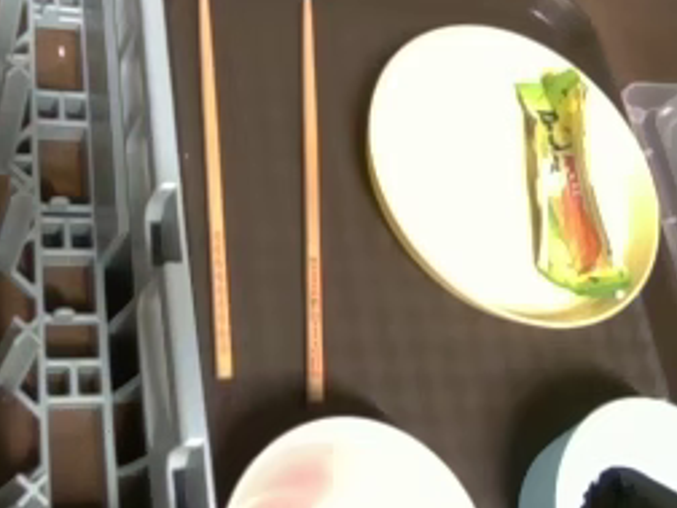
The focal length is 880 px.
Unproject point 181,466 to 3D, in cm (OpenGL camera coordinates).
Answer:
(-5.4, -7.3, -29.9)

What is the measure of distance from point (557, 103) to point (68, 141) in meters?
0.300

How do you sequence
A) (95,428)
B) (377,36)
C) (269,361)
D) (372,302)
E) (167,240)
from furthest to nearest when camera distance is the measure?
1. (377,36)
2. (372,302)
3. (269,361)
4. (95,428)
5. (167,240)

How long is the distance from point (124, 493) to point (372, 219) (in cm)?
20.0

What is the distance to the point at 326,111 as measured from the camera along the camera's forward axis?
492mm

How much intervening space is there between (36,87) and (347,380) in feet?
0.684

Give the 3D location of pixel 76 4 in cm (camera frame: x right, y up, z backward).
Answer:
(-13.5, 13.0, -43.1)

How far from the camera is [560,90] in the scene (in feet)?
1.829

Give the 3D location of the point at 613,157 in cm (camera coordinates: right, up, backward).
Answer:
(15.9, 5.9, -55.7)

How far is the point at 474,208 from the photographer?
510mm

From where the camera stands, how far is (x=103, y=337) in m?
0.375

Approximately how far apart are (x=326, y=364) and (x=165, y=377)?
0.455ft

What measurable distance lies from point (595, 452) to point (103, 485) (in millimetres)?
231

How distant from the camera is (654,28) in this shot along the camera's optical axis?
645 millimetres

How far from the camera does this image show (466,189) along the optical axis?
51.3 centimetres

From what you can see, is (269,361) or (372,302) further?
(372,302)

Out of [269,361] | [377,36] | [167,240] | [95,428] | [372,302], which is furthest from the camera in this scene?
[377,36]

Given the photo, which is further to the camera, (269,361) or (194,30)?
(194,30)

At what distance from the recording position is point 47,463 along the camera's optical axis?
1.140ft

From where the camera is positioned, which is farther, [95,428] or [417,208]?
[417,208]

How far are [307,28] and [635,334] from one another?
253 mm

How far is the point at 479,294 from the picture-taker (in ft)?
1.606

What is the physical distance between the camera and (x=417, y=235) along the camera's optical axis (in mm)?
485
